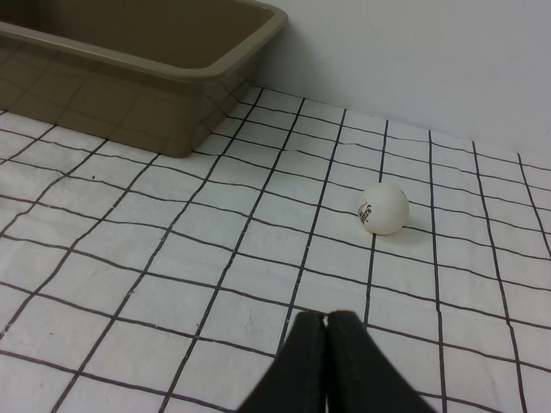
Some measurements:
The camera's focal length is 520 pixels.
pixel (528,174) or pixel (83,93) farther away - pixel (528,174)
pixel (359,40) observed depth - 54 centimeters
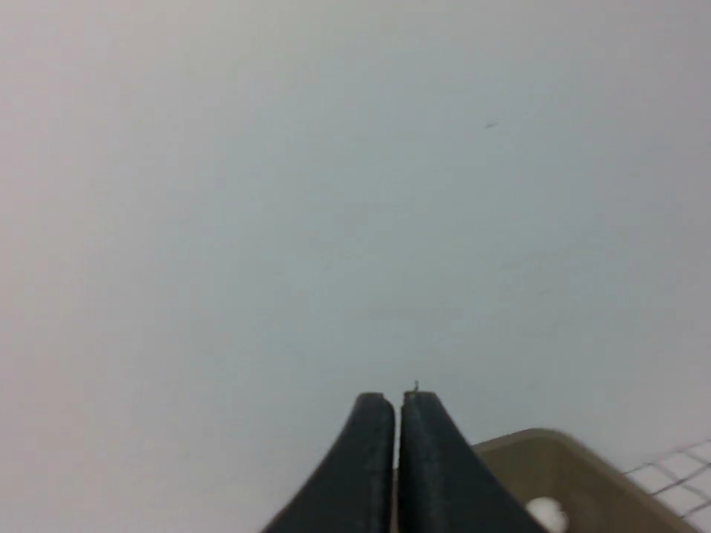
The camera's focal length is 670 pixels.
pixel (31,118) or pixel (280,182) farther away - pixel (280,182)
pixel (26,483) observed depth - 49 centimeters
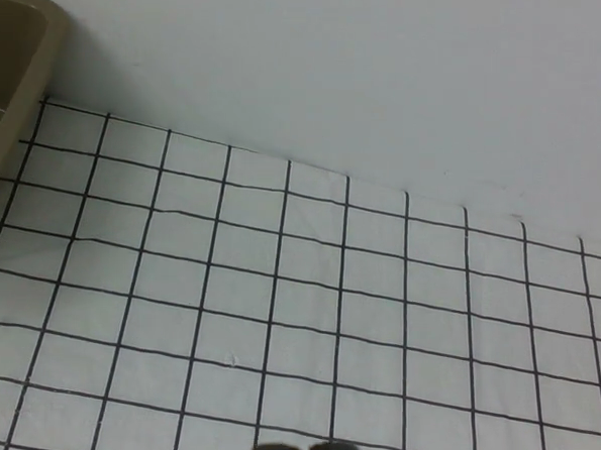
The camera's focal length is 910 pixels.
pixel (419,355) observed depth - 63 centimeters
